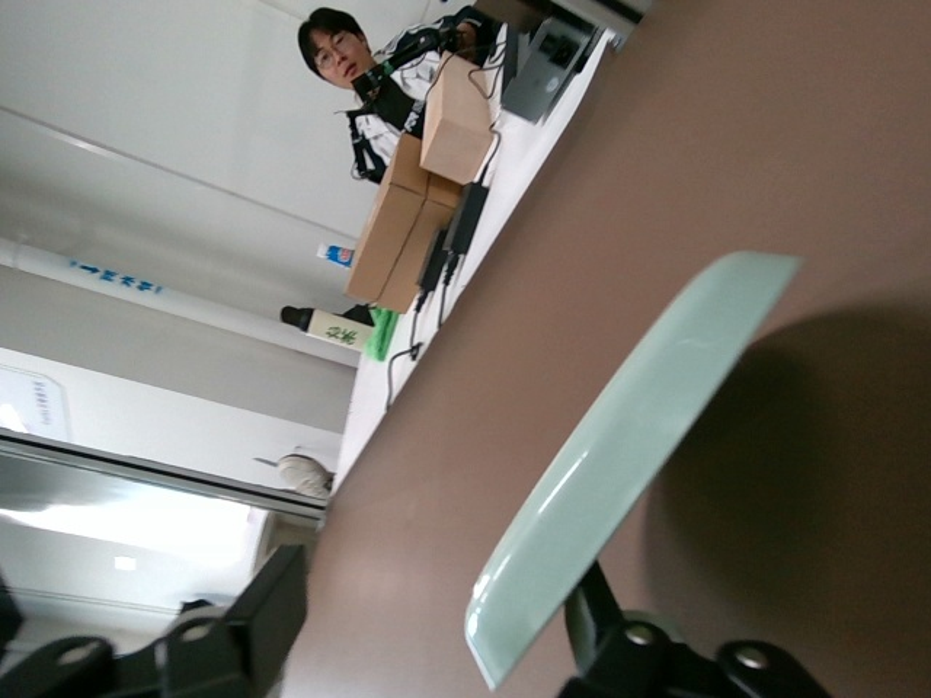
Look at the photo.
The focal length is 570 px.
In the real world, how long is the pale green plate?
5.9 inches
